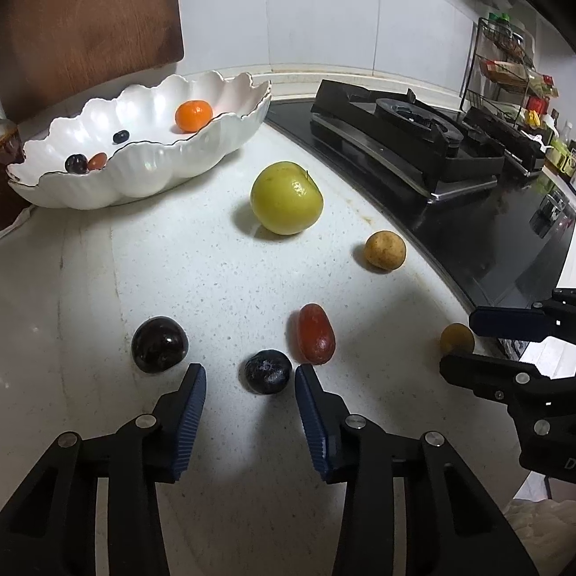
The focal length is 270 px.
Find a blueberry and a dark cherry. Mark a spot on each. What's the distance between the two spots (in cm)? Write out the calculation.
Blueberry: at (76, 162), depth: about 22.8 cm
Dark cherry: at (160, 344), depth: about 12.3 cm
Offset across the image: about 22.9 cm
Depth offset = 22.8 - 12.3 = 10.5 cm
Total distance = sqrt(offset across the image^2 + depth offset^2) = sqrt(22.9^2 + 10.5^2) = 25.2 cm
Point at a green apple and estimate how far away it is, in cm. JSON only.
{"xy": [286, 199], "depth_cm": 15.1}
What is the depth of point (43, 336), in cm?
14.9
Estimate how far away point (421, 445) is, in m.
0.061
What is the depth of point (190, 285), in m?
0.165
